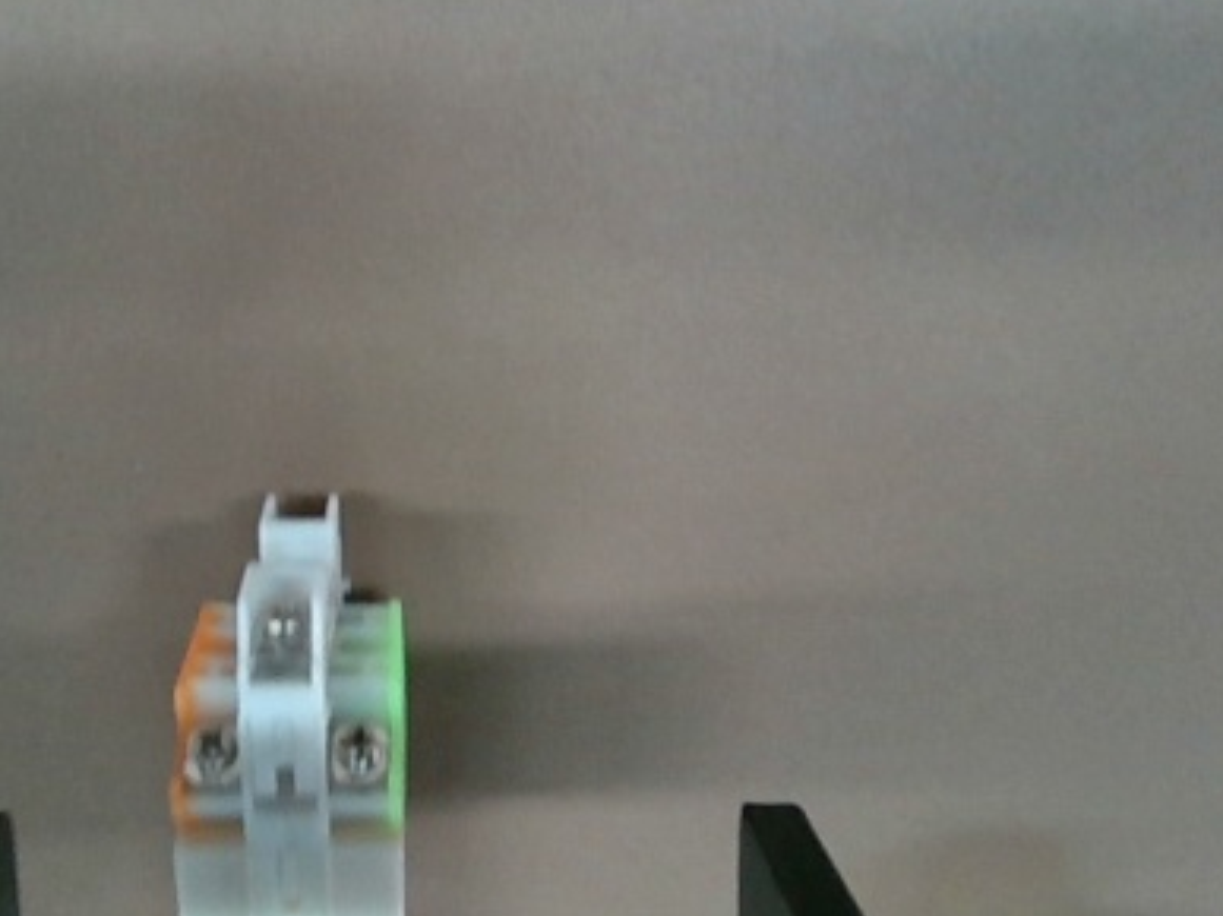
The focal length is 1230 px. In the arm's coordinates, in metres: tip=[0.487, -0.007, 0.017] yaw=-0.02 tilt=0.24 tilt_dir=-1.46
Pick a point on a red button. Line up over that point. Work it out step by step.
Red button: at (289, 822)
Going straight down, the gripper lands at: (385, 836)
Error right in the picture ~ -0.012 m
Error up in the picture ~ 0.007 m
Picture right, in the arm's axes = (cos(yaw), sin(yaw)) = (cos(-0.02), sin(-0.02)) = (1.000, -0.020)
Picture up, in the arm's axes = (-sin(yaw), cos(yaw)) = (0.020, 1.000)
Move = error right * picture right + error up * picture up = -0.012 * (1.000, -0.020) + 0.007 * (0.020, 1.000) = (-0.012, 0.007) m
New position = tip + move = (0.487, -0.007) + (-0.012, 0.007) = (0.475, 0.000) m
Distance to move = sqrt((-0.012)**2 + 0.007**2) = 0.014 m
Lined up to begin with (within 0.02 m)? 0.014 < 0.02, so yes
